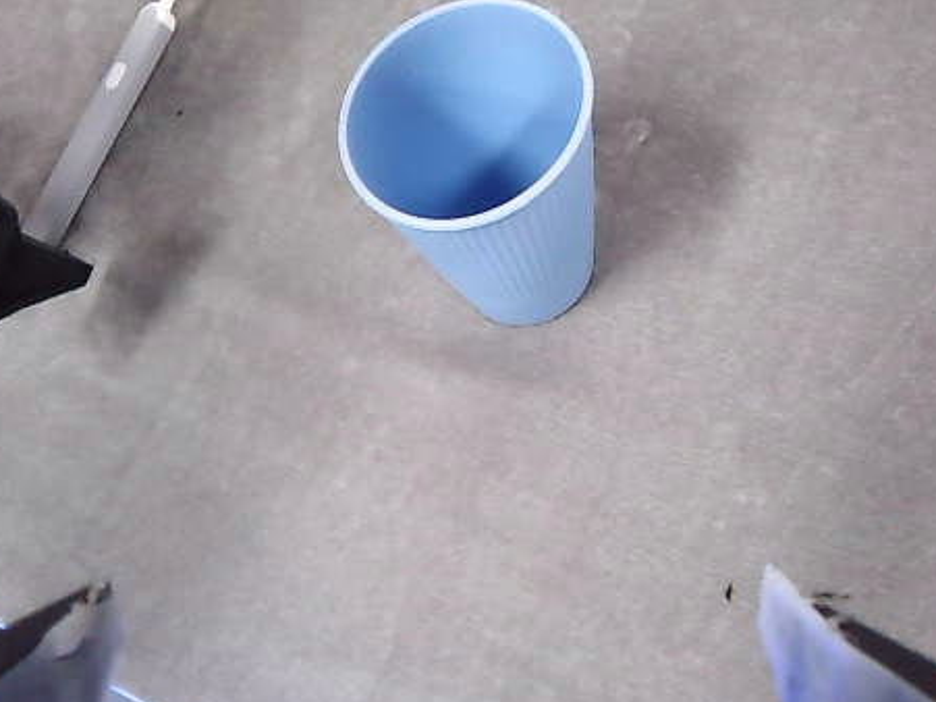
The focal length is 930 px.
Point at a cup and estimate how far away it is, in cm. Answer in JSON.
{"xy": [463, 133], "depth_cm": 35.8}
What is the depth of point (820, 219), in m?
0.363
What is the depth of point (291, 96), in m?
0.453
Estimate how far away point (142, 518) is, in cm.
40.4
